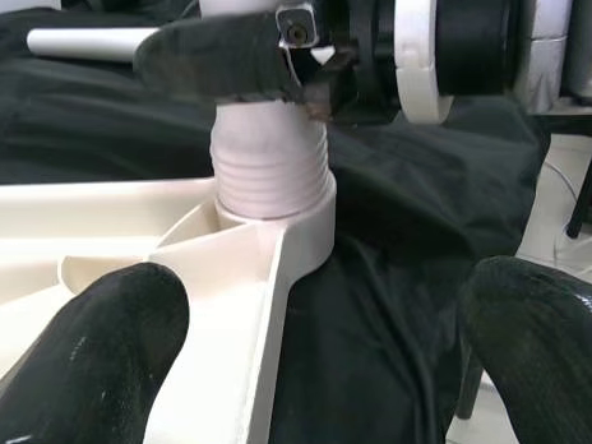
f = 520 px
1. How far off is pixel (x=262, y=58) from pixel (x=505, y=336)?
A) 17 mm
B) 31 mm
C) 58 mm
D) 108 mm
D
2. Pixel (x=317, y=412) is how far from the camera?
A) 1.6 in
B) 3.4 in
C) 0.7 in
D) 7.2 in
D
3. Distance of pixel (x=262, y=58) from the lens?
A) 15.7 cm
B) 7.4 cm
A
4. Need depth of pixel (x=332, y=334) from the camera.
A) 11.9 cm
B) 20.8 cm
B
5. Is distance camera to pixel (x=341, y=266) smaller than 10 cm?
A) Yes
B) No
B
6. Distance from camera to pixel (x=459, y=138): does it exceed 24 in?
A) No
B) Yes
A
